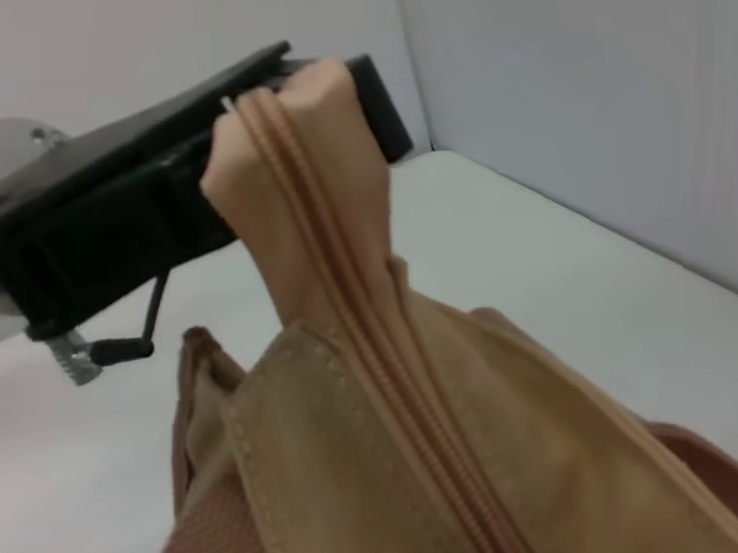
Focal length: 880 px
How far does the camera sit from the spot at pixel (x=703, y=160) in mm? Leave out the unit. 501
Based on this photo, what's the distance between the spot at pixel (x=702, y=100) and the spot at pixel (x=703, y=160) in mm? Leave out the unit. 39
For this image, is the camera closer to the spot at pixel (x=427, y=176) or not, when compared with the spot at pixel (x=702, y=100)? No
Under 2000 mm from the camera, the spot at pixel (x=397, y=215)? Yes
Depth reading at the spot at pixel (x=177, y=10) in mm? Leave out the unit. 722
